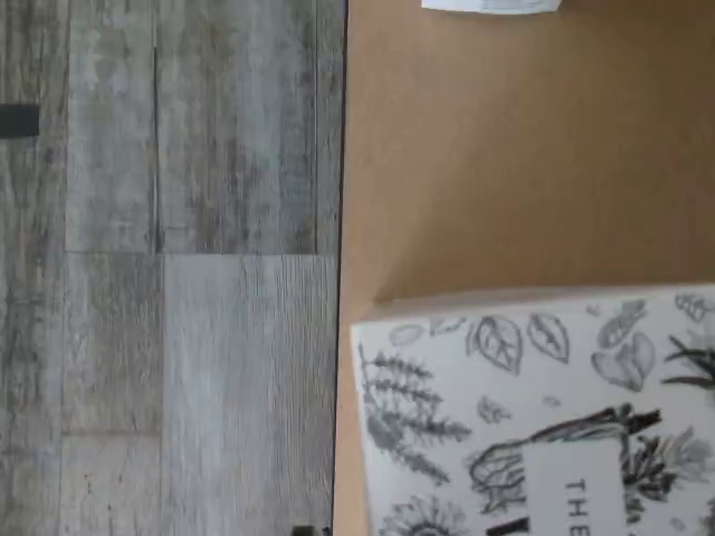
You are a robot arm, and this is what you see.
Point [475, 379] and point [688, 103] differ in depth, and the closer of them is point [475, 379].
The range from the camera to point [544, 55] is 290 millimetres.
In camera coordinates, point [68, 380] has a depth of 362 millimetres.
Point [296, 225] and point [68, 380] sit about 147 millimetres from each other.
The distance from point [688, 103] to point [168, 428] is 298 millimetres.
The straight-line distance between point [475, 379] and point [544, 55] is 223 millimetres.
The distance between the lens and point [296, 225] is 365 millimetres.
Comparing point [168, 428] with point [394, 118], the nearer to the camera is point [394, 118].
